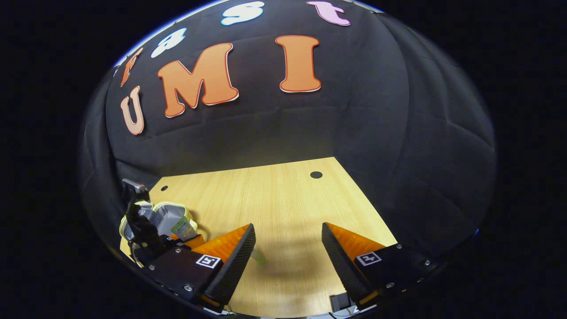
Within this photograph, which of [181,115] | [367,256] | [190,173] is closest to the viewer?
[367,256]

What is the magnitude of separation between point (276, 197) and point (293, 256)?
25.8 centimetres

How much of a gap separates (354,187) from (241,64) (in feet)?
2.235

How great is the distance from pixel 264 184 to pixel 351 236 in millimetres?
499

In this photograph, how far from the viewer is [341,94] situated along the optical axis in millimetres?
499

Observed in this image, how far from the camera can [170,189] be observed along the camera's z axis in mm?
610

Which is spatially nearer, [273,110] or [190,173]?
[273,110]

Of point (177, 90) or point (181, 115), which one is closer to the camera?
point (177, 90)

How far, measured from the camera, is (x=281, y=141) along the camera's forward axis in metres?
0.629

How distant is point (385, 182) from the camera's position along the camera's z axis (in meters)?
0.618

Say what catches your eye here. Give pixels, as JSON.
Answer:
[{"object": "tube", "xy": [183, 226]}, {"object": "open suitcase", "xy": [146, 215]}]

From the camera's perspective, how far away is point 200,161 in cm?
64.8

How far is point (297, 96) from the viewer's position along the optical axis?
499 millimetres

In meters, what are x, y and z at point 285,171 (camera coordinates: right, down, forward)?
(0.007, 0.041, 0.654)

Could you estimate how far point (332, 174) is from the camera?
1.927ft

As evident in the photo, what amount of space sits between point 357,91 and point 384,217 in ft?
2.737

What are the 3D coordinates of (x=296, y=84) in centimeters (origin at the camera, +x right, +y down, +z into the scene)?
(5.0, -34.3, 46.6)

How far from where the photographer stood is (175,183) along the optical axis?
2.143 ft
